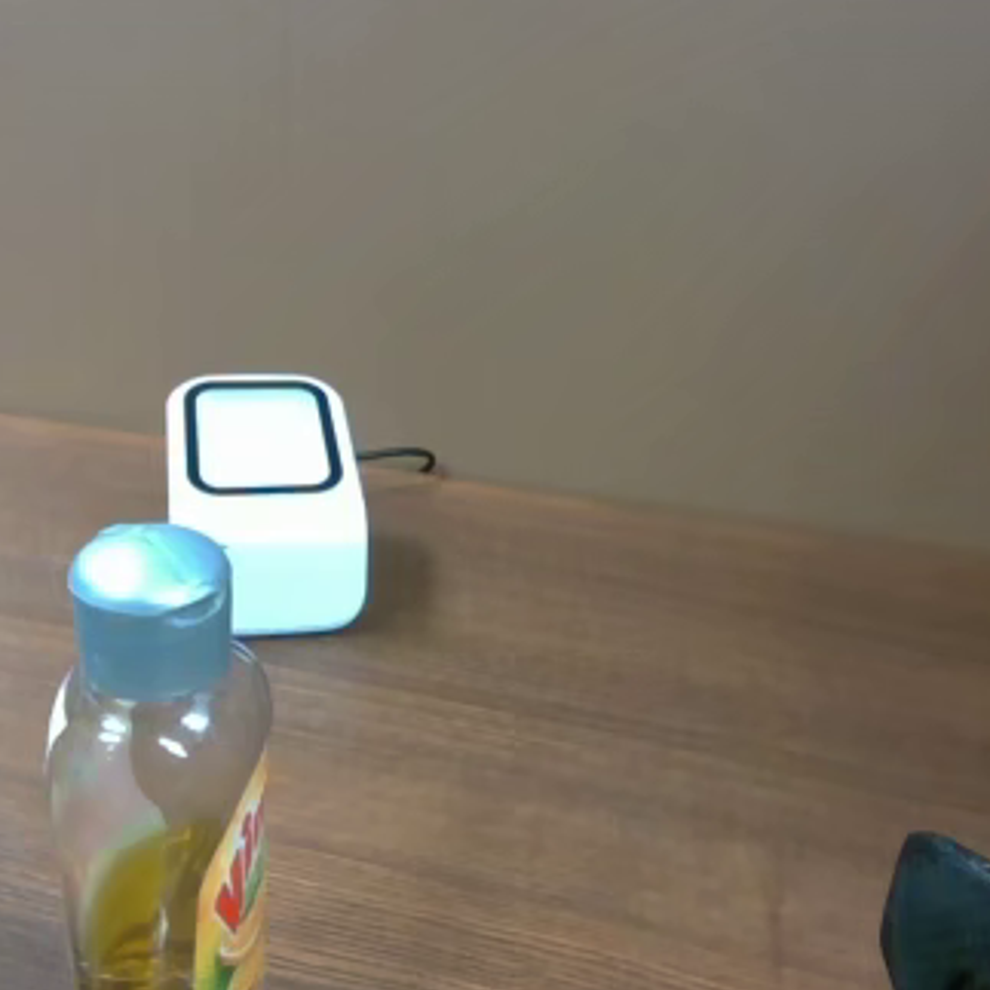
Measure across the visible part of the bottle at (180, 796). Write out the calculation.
Physical size ≈ 4.2 cm
Endpoints: (53, 799), (262, 795)
Size in the image = sqrt((262 - 53)^2 + (799 - 795)^2) = 209 px
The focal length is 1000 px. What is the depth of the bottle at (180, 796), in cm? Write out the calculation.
Distance from the camera = focal length * physical size / size in the image = 1000 * 4.2 / 209 = 20.1 cm
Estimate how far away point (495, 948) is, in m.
0.31
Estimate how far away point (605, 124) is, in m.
0.54
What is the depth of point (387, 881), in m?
0.33
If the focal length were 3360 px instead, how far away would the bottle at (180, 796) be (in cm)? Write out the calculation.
Distance from the camera = focal length * physical size / size in the image = 3360 * 4.2 / 209 = 67.5 cm
